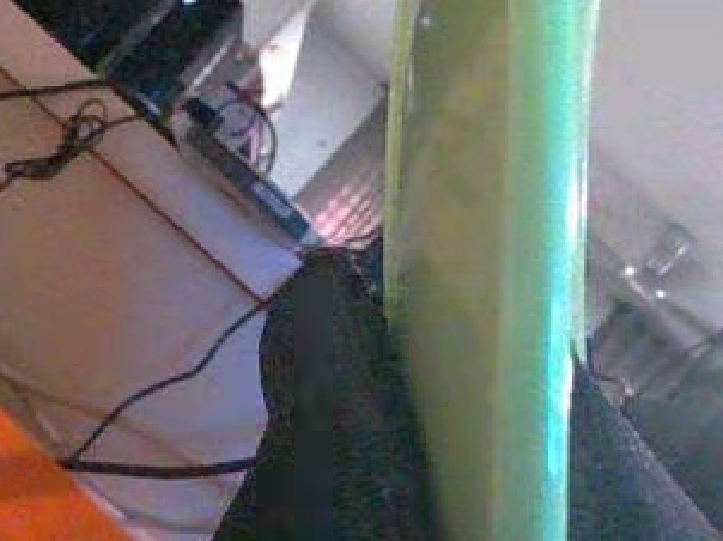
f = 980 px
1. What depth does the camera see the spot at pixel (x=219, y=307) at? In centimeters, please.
roughly 60.5 centimeters
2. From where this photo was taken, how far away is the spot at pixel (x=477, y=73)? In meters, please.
roughly 0.066 meters
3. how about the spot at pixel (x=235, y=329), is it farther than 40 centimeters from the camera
yep
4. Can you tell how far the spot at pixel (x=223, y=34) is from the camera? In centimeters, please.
roughly 67.5 centimeters
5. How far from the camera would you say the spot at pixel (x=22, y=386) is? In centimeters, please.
roughly 58.6 centimeters
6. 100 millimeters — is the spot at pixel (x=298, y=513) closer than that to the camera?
yep
